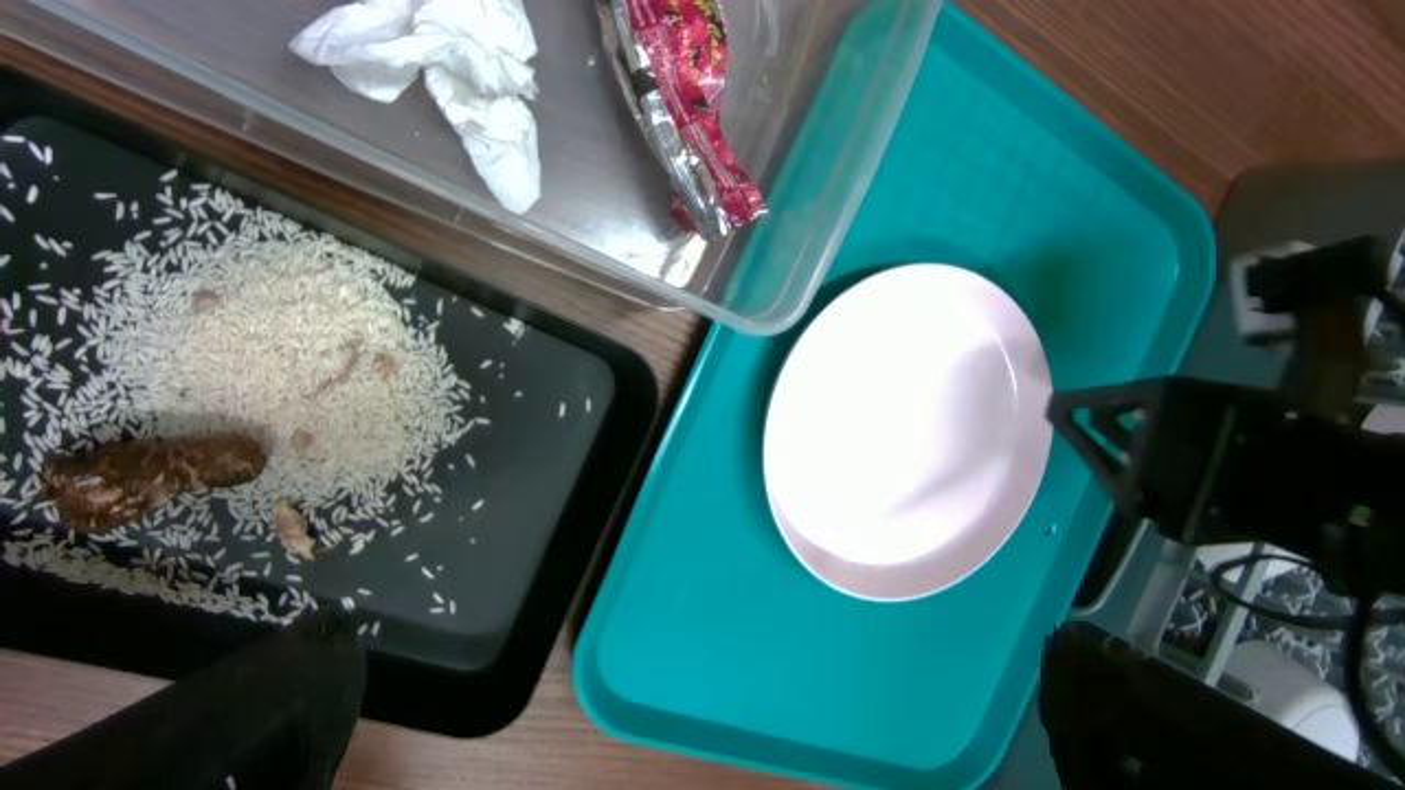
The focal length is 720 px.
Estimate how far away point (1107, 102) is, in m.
0.43
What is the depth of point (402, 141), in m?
0.29
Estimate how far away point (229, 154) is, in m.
0.28
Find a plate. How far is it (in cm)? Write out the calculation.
Position in the image: (909, 435)
Edges: (906, 266), (906, 600)
Size in the image = 600 − 266 = 334 px
Actual size ≈ 18.8 cm
Distance from the camera = focal length × actual size / size in the image = 720 × 18.8 / 334 = 40.5 cm
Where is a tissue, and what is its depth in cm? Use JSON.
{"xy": [383, 40], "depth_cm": 25.3}
